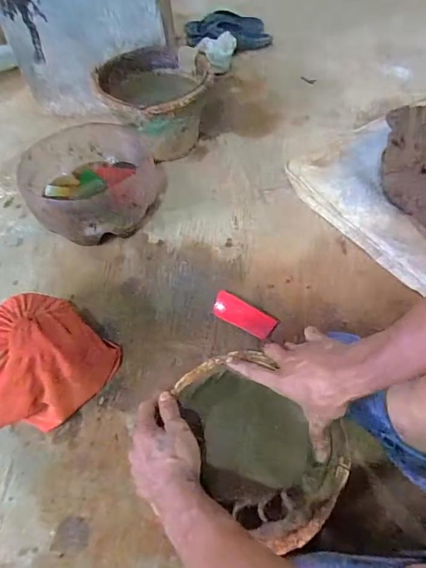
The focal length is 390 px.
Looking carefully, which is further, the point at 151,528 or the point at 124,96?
the point at 124,96

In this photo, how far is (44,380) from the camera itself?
52.4 centimetres

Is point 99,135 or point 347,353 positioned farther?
point 99,135

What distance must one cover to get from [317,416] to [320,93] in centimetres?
91.2

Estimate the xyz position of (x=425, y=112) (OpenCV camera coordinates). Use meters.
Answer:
(0.391, -0.316, 0.721)

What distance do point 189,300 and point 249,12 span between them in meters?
2.18

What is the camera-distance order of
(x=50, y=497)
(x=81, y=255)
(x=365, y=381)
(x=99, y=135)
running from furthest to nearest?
(x=99, y=135)
(x=81, y=255)
(x=50, y=497)
(x=365, y=381)

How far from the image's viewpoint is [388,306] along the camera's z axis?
2.113 ft

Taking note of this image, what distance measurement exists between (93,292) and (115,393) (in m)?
0.20

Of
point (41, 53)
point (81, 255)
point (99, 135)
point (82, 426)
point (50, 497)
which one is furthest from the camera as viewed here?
point (41, 53)

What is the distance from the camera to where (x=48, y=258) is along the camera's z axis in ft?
2.42

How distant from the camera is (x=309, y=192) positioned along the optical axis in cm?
82.0

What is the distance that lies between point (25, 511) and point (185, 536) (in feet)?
0.87

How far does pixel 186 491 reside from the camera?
14.80 inches

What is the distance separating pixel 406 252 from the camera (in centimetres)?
69.5

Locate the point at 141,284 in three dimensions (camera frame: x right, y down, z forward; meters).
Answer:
(-0.129, 0.001, 0.706)

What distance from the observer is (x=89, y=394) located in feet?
1.82

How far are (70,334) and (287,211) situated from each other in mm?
483

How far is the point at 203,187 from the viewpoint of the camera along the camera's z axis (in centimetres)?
82.6

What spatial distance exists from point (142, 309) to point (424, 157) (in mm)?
565

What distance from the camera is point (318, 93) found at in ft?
3.45

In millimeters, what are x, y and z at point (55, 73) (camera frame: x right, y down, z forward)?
(-385, -515, 955)

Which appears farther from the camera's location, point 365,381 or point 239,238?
point 239,238
